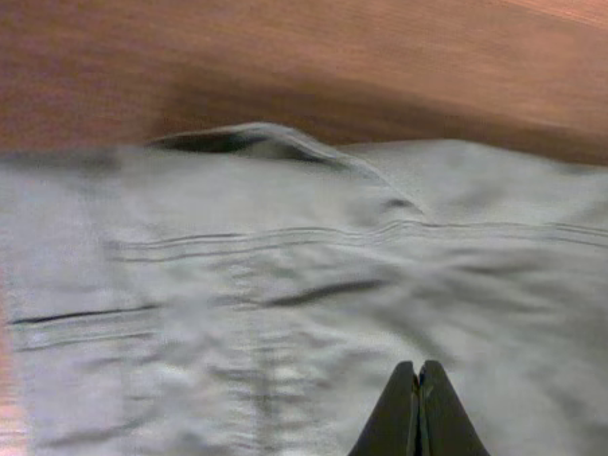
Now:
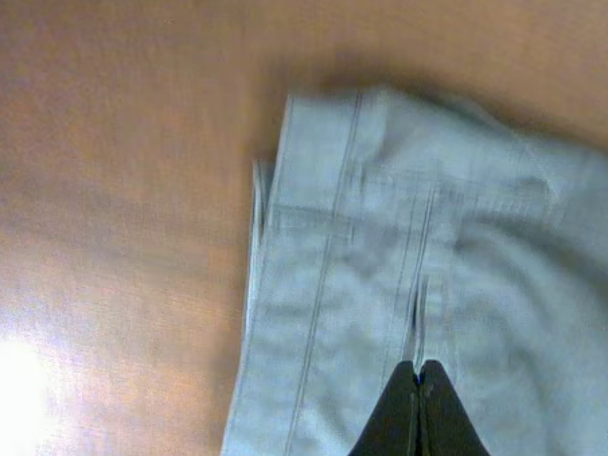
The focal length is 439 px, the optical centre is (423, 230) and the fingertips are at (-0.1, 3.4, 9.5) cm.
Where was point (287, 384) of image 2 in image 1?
out of view
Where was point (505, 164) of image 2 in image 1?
[344, 196]
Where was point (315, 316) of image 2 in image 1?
[125, 437]
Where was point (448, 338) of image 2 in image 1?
[314, 421]
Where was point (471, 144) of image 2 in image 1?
[287, 185]
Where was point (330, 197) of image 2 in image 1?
[97, 293]
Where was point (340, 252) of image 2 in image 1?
[143, 352]
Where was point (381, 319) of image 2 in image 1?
[223, 413]
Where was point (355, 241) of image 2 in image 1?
[164, 331]
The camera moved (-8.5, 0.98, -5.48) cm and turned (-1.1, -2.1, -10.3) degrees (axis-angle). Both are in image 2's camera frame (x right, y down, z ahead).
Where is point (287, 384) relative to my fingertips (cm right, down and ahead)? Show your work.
Match in image 1: out of view, so can't triangulate
Estimated depth ≈ 27.6 cm
Right of the camera ≈ -8.7 cm
Down from the camera ≈ 9.8 cm
From the fingertips = (right, down, depth) - fingertips = (-8.7, 9.8, 27.6) - (-0.1, 3.4, 9.5) = (-8.6, 6.4, 18.1) cm
Between the fingers? no
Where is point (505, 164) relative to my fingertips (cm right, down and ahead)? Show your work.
Match in image 1: (344, 196)
Lens distortion: small
Without the rotation = (344, 196) rotated by (1.1, 2.1, 10.3) degrees = (368, 176)
Parallax in x = 368 - 505 = -137 px
Pixels from centre = 368 - 423 = -55 px
Depth = (focal length · move right - pixels from centre · move ahead) / parallax = (439 · (-8.5) - (-55) · (-5.48)) / (-137) = (-3731.5 - 301.4) / (-137) = -4032.9 / (-137) = 29.4 cm
Right of the camera = (x - centre x) · depth / focal length = (505 - 423) · 29.4 / 439 = 5.5 cm
Down from the camera = (y - centre y) · depth / focal length = (164 - 230) · 29.4 / 439 = -4.4 cm
From the fingertips = (right, down, depth) - fingertips = (5.5, -4.4, 29.4) - (-0.1, 3.4, 9.5) = (5.6, -7.8, 19.9) cm
Between the fingers? no
